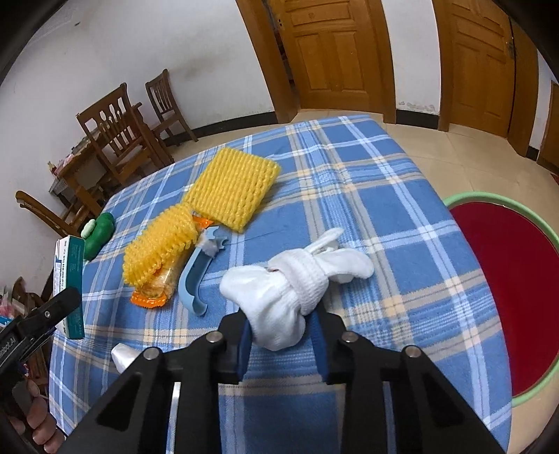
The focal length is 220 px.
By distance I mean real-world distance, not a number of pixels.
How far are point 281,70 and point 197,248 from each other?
6.206 feet

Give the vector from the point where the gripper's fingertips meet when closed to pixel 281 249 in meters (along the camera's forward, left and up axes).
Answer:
(0.035, 0.000, 0.032)

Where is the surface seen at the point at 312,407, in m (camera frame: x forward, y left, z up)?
(0.093, -0.018, -0.091)

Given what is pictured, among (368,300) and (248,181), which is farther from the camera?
(248,181)

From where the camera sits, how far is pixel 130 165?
110.3 cm

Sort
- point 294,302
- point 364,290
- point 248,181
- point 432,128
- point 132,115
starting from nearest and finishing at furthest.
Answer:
point 294,302 → point 364,290 → point 248,181 → point 132,115 → point 432,128

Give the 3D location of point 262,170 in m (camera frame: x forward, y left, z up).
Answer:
(0.191, 0.017, 0.067)

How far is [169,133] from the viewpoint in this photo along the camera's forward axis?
202.5 centimetres

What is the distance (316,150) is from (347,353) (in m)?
0.227

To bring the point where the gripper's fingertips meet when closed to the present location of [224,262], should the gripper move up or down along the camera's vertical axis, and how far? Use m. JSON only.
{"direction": "up", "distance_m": 0.021}

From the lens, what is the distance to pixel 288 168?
0.228m

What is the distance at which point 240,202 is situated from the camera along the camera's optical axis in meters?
0.184

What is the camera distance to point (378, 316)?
114 millimetres

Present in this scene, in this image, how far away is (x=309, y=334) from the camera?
120 millimetres

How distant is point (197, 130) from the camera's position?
6.473 feet

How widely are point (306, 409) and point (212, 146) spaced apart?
2064 mm

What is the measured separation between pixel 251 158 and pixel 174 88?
2240mm

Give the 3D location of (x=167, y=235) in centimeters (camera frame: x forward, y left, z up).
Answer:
(15.7, 9.1, 0.6)

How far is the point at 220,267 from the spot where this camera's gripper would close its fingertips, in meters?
0.067

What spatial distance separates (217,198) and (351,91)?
1832mm

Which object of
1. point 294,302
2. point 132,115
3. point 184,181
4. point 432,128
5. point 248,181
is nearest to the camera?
point 294,302

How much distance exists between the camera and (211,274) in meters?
0.169

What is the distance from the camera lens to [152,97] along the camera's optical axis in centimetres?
161.2

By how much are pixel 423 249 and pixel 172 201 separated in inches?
11.39

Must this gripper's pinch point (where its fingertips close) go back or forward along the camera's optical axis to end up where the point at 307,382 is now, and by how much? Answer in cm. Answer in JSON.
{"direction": "back", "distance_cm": 2.7}

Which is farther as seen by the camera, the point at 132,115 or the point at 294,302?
the point at 132,115

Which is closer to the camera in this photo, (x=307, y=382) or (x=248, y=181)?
(x=307, y=382)
